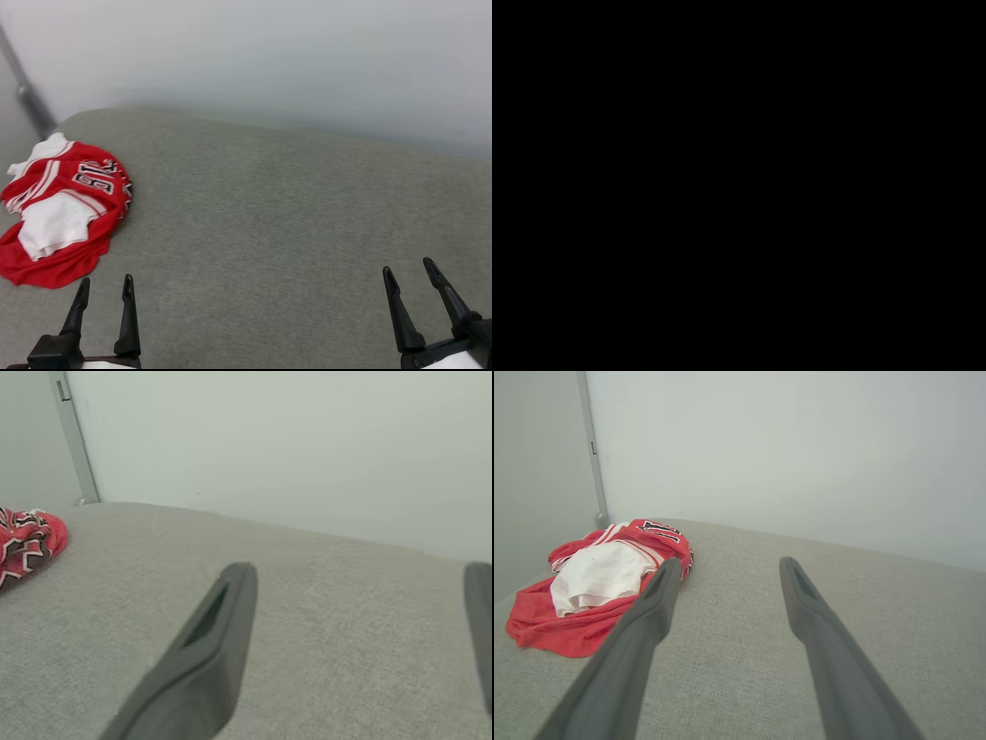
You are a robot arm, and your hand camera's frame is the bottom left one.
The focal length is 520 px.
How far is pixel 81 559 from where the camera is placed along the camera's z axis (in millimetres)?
534

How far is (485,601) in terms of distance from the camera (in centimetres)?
8.4

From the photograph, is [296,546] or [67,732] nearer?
[67,732]

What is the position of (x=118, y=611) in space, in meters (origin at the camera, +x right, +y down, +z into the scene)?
(-0.096, 0.043, 0.425)

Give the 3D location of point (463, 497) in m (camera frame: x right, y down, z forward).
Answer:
(0.269, -0.074, 0.605)

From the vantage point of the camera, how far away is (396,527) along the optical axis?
685mm

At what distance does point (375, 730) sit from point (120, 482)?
0.86 m

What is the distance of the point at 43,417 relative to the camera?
995mm

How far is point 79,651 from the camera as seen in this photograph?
38.2cm

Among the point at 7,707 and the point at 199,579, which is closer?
the point at 7,707

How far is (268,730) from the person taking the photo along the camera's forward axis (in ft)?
0.93

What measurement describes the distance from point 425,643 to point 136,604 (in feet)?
0.74

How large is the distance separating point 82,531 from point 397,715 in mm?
443

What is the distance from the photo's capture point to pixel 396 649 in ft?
1.08

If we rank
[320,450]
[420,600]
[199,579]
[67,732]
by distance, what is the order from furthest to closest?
[320,450], [199,579], [420,600], [67,732]

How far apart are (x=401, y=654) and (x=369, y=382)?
1.387 ft

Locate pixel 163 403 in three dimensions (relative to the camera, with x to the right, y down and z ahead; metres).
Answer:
(-0.129, -0.248, 0.878)

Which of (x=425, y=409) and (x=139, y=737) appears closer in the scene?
(x=139, y=737)

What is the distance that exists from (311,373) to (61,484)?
0.57m

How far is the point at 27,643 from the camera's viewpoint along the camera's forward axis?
40.5 cm

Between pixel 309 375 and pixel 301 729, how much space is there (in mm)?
525

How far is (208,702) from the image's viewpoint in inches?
3.37

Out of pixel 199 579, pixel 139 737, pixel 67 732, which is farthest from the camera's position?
pixel 199 579
